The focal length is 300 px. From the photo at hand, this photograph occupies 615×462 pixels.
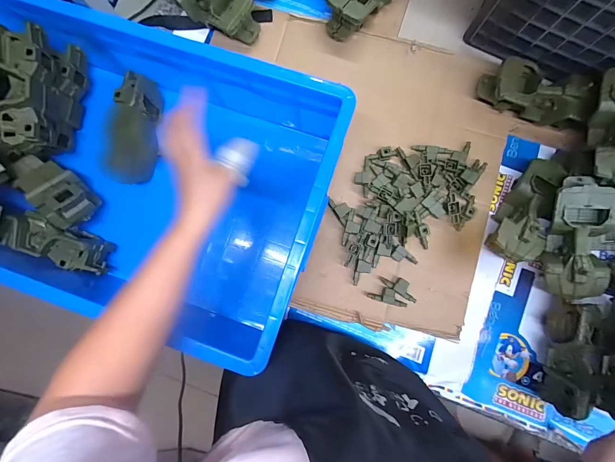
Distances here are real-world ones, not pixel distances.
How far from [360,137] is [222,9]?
13.36 inches

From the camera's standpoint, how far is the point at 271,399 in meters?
0.304

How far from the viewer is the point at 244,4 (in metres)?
0.530

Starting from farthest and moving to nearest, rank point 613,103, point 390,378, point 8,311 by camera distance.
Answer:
point 8,311 → point 613,103 → point 390,378

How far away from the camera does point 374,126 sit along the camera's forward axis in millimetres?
568

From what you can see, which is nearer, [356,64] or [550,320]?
[550,320]

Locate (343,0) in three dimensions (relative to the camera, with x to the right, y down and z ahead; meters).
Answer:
(0.062, -0.399, 0.526)

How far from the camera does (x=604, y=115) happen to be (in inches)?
18.28

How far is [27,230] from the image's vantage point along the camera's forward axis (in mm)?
492

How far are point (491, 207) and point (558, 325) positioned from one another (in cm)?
21.5

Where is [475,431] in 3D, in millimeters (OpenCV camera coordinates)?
(655, 779, 1180)

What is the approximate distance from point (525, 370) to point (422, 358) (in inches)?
6.82

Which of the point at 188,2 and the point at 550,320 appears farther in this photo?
the point at 188,2

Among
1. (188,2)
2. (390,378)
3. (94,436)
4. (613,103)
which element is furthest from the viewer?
(188,2)

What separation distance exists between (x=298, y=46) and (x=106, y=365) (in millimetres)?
590

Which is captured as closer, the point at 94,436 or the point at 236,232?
the point at 94,436

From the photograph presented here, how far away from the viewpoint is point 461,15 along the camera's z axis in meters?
0.580

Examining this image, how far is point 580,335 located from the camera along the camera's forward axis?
45.2 cm

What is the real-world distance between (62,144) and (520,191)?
31.29 inches

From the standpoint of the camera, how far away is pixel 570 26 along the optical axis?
18.06 inches

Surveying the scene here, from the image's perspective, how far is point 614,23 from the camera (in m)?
0.426

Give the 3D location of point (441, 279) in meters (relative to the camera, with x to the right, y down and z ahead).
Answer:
(0.234, 0.084, 0.532)

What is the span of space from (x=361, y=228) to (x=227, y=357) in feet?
0.962
